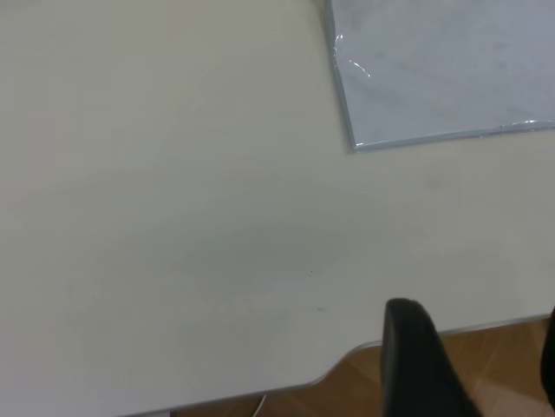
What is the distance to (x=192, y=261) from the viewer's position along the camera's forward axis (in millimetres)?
492

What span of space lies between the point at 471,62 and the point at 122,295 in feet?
1.472

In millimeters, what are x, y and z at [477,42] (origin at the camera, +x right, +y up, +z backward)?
(223, 199, -618)

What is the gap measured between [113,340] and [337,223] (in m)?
0.229

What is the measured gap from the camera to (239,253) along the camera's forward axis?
0.497 meters

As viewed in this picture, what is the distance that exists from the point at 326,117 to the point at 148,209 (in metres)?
0.209

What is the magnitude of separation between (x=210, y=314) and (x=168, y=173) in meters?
0.153

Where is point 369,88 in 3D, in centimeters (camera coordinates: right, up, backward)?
(9.5, 13.9, -58.4)

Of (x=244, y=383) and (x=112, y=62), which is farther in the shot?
(x=112, y=62)

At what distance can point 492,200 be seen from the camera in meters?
0.530

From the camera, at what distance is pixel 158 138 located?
1.810 ft

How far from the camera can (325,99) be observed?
0.579 metres

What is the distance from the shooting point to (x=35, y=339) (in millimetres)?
458

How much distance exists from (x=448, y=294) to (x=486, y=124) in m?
0.198

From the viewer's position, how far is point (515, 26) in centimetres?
62.9

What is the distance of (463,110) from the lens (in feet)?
1.884

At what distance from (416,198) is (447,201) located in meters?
0.031

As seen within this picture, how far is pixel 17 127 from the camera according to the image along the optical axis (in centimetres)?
55.2

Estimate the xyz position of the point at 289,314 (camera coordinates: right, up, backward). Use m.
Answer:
(0.005, -0.088, -0.473)
